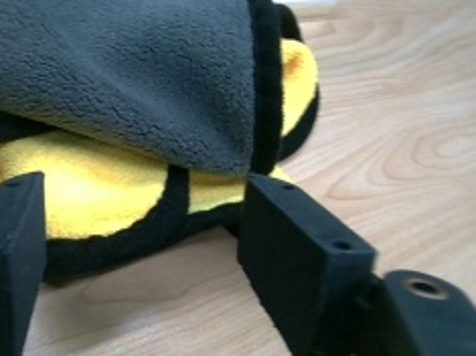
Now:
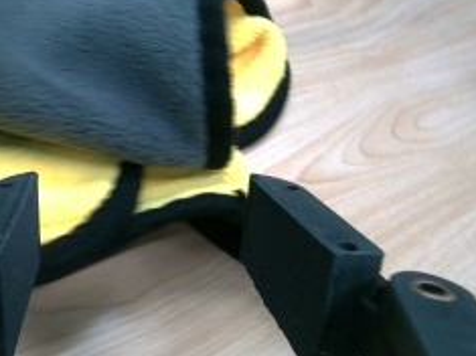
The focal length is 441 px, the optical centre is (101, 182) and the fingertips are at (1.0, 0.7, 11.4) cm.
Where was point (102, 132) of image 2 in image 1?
[159, 136]
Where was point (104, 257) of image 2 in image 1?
[152, 254]
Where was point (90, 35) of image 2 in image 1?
[151, 45]
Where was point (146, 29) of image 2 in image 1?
[204, 43]
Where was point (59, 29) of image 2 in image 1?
[122, 38]
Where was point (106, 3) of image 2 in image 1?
[166, 17]
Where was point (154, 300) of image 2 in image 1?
[197, 298]
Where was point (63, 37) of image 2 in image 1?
[126, 46]
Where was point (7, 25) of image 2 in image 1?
[75, 31]
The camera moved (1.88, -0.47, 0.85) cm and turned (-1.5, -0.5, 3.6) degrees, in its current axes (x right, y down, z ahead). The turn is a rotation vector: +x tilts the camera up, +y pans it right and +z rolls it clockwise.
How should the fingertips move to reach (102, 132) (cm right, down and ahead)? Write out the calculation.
In image 1: (159, 136)
Lens distortion: small
With the camera's turn undone = (159, 136) rotated by (1.5, 0.5, -3.6) degrees = (160, 121)
Parallax in x = 160 - 102 = 58 px
Pixels from centre = 160 - 101 = 59 px
Depth = (focal length · move right - pixels from centre · move ahead) / parallax = (441 · 1.88 - 59 · 0.85) / 58 = (829.08 - 50.15) / 58 = 778.93 / 58 = 13.4 cm
Right of the camera = (x - centre x) · depth / focal length = (102 - 101) · 13.4 / 441 = 0.0 cm
Down from the camera = (y - centre y) · depth / focal length = (132 - 182) · 13.4 / 441 = -1.5 cm
Offset = (right, down, depth) - fingertips = (0.0, -1.5, 13.4) - (1.0, 0.7, 11.4) = (-1.0, -2.2, 2.0) cm
Between the fingers? no
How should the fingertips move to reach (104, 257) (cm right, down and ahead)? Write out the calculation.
In image 1: (152, 254)
Lens distortion: small
With the camera's turn undone = (152, 254) rotated by (1.5, 0.5, -3.6) degrees = (160, 239)
Parallax in x = 160 - 104 = 56 px
Pixels from centre = 160 - 101 = 59 px
Depth = (focal length · move right - pixels from centre · move ahead) / parallax = (441 · 1.88 - 59 · 0.85) / 56 = (829.08 - 50.15) / 56 = 778.93 / 56 = 13.9 cm
Right of the camera = (x - centre x) · depth / focal length = (104 - 101) · 13.9 / 441 = 0.1 cm
Down from the camera = (y - centre y) · depth / focal length = (257 - 182) · 13.9 / 441 = 2.4 cm
Offset = (right, down, depth) - fingertips = (0.1, 2.4, 13.9) - (1.0, 0.7, 11.4) = (-0.9, 1.7, 2.5) cm
Between the fingers? no
